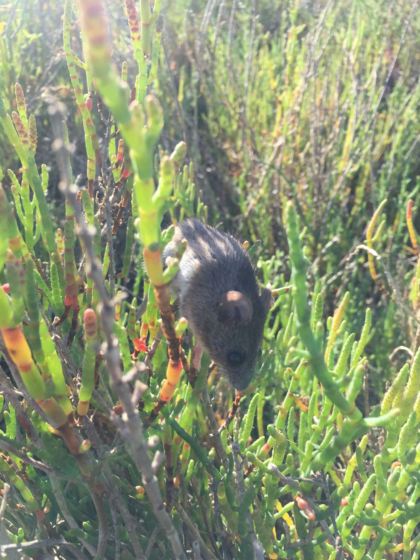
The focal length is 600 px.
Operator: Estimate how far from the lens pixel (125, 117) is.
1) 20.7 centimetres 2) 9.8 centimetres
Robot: 2
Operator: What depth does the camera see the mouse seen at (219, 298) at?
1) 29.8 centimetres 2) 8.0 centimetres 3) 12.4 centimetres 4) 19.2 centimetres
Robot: 4
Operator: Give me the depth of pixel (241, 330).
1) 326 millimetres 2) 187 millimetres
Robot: 2
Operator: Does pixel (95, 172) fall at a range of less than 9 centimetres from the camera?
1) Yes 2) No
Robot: 2
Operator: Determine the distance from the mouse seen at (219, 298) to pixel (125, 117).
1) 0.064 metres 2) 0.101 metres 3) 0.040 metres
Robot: 2
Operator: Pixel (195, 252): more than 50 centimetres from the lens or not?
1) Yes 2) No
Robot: 2
